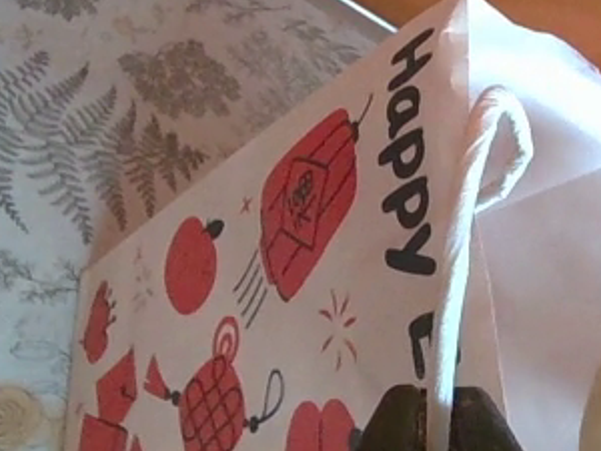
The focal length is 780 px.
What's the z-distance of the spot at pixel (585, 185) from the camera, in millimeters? Estimated at 255mm.
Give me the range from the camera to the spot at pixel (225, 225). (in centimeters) Roughly 26.6cm from the viewpoint.
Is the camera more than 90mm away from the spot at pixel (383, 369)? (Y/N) Y.
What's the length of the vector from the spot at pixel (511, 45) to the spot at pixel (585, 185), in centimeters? It comes to 7.5cm.
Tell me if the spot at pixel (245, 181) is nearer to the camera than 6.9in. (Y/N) N.
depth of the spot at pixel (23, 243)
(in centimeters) 38.7cm from the camera.
